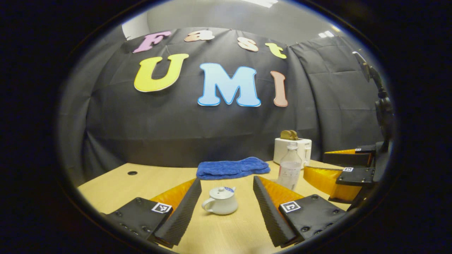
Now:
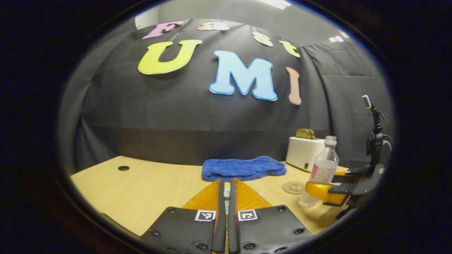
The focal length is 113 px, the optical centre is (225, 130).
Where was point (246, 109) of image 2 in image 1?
[232, 116]
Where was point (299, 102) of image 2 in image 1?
[285, 104]
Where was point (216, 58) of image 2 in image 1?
[203, 71]
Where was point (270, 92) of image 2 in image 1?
[253, 99]
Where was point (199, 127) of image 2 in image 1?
[192, 136]
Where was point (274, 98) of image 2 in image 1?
[258, 104]
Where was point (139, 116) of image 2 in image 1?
[141, 129]
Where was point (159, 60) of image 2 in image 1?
[152, 77]
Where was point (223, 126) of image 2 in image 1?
[212, 133]
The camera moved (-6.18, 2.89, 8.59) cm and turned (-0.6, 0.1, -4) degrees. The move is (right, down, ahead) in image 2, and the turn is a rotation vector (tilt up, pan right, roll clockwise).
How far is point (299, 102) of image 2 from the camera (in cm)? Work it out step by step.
Match in image 1: (285, 104)
Lens distortion: too large to triangulate
Depth ≈ 64.8 cm
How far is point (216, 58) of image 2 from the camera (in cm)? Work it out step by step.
Match in image 1: (203, 71)
Lens distortion: too large to triangulate
Depth ≈ 50.9 cm
